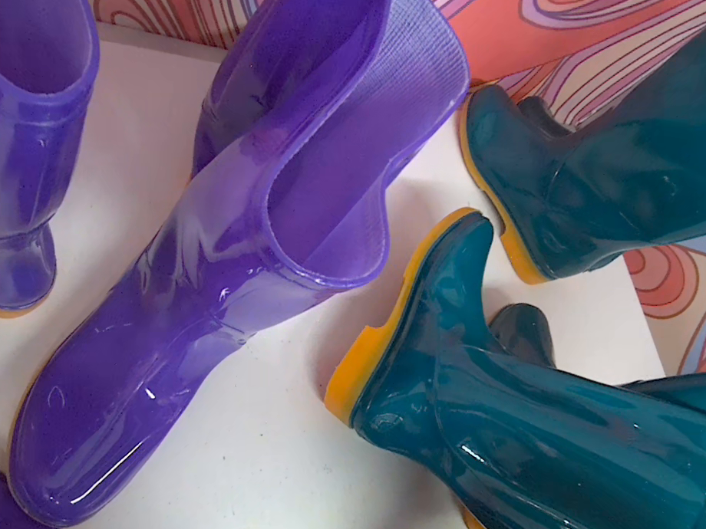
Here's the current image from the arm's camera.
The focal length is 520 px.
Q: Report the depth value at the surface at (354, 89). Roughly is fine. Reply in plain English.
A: 22 cm, roughly.
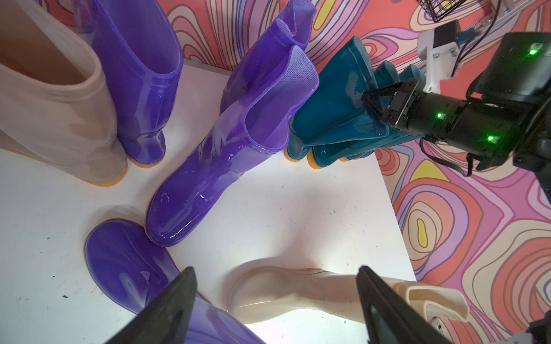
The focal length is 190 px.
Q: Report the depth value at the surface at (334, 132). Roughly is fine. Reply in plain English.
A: 41 cm, roughly.
